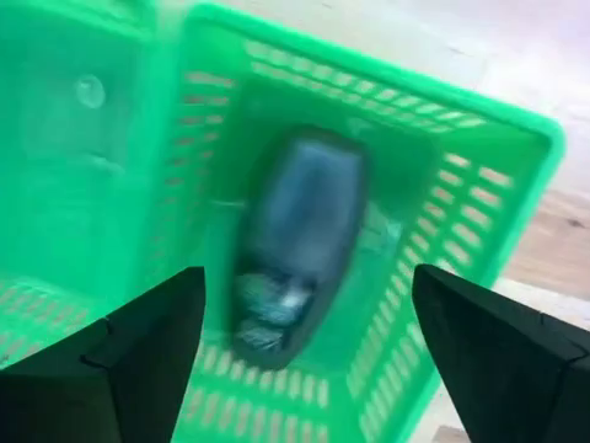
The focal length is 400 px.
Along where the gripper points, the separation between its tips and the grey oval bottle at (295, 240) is 3 centimeters.
